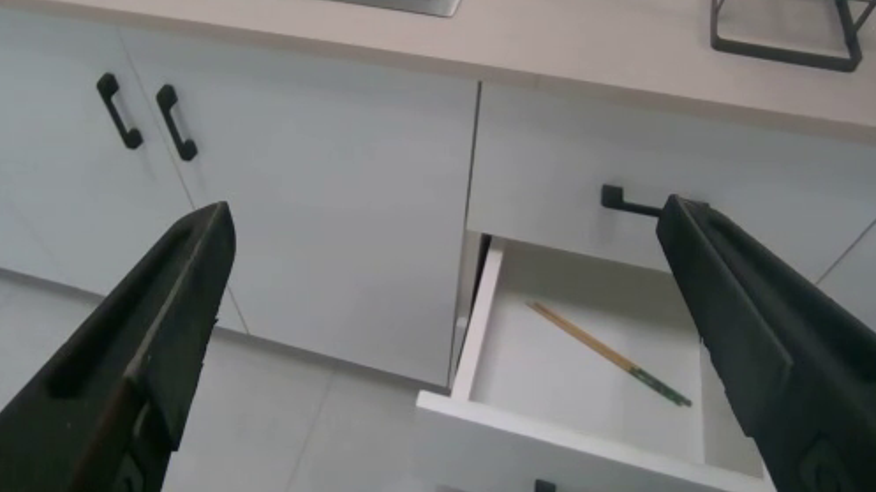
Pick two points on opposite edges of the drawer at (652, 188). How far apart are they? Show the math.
True size ≈ 36.3 cm
Endpoints: (474, 159), (867, 225)
Size in pixels = √((867 - 474)² + (225 - 159)²) = 399 px
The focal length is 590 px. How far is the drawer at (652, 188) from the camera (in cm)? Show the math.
Depth = focal length · true size / size in pixels = 590 · 36.3 / 399 = 53.7 cm
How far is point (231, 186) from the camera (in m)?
0.735
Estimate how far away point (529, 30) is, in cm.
52.8
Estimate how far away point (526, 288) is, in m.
0.834
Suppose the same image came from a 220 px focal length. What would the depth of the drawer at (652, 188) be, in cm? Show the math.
Depth = focal length · true size / size in pixels = 220 · 36.3 / 399 = 20.0 cm
